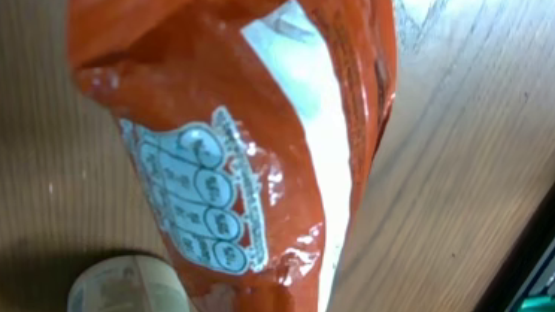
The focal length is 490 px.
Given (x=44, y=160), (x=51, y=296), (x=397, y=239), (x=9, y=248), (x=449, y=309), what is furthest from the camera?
(x=449, y=309)

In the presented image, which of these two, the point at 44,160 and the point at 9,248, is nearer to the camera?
the point at 44,160

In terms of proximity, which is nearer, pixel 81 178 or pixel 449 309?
pixel 81 178

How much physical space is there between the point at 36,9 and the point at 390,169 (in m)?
0.204

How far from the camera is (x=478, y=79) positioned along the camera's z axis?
0.276 m

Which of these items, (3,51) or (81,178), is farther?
(81,178)

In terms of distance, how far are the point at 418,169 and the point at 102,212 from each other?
18.8 centimetres

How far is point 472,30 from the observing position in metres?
0.257

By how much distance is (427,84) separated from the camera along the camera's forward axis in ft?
0.879

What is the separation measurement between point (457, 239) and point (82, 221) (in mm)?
257

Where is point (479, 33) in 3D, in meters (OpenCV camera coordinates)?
(0.106, -0.063, 0.259)

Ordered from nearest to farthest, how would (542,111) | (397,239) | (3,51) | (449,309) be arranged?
1. (3,51)
2. (542,111)
3. (397,239)
4. (449,309)

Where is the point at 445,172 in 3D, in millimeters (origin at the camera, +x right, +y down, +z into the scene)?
(107, 11, 310)

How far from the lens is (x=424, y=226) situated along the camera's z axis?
0.334m

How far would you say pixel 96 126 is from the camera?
22.7 centimetres

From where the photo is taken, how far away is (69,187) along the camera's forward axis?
0.790 feet

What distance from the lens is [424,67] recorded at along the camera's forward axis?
0.859 feet

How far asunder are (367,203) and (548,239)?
158 millimetres

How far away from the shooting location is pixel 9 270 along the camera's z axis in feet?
0.845

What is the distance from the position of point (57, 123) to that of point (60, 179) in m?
0.032

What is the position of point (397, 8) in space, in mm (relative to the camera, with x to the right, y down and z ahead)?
(57, -70, 238)

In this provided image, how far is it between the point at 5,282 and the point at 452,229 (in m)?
0.290

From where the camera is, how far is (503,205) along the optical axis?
345 mm
